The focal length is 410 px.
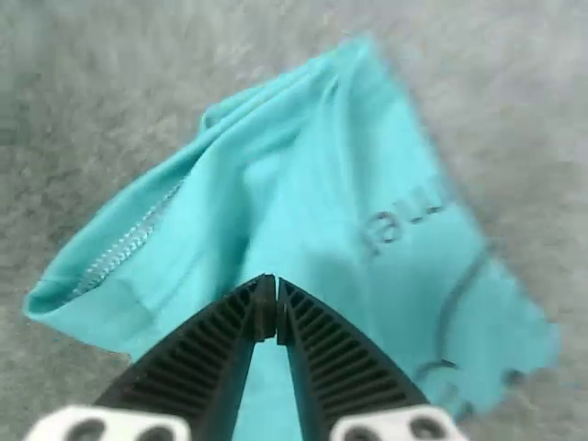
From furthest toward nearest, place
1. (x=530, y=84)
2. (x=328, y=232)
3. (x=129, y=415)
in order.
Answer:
(x=530, y=84) → (x=328, y=232) → (x=129, y=415)

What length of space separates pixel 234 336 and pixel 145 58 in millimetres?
129

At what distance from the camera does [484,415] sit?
0.636 feet

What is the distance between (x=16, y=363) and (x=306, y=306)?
142mm

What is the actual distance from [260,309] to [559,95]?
16.8 cm

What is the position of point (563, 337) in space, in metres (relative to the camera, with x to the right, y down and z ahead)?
(0.122, 0.055, 0.194)

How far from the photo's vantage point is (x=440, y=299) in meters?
0.154

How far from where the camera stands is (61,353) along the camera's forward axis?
0.586 ft

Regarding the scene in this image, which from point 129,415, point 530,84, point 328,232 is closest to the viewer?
point 129,415

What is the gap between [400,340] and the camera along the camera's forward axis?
155mm

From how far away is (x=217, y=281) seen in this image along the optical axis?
0.156 meters

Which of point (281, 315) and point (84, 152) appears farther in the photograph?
point (84, 152)

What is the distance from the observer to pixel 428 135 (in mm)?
184

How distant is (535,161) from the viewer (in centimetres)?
18.8

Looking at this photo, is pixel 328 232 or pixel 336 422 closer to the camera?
pixel 336 422

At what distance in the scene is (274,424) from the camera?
0.163 metres

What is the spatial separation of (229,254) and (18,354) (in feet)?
0.345

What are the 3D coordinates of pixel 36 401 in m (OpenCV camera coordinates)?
(-0.115, 0.078, 0.179)

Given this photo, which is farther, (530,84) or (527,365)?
(530,84)

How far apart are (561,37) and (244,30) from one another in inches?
5.59

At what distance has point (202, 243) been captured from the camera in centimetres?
15.4

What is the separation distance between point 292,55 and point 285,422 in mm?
150

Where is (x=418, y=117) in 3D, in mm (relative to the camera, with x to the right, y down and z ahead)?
(51, -46, 183)
